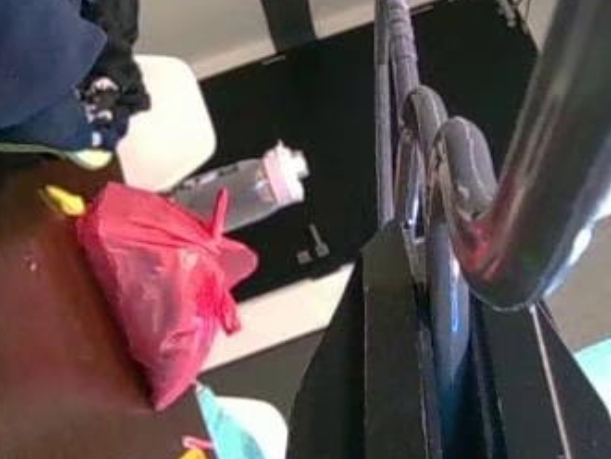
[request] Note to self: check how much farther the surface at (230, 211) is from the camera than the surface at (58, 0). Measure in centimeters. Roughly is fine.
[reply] 47 cm.
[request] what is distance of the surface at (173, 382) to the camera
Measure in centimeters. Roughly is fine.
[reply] 76 cm.
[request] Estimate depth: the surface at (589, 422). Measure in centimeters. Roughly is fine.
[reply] 7 cm.
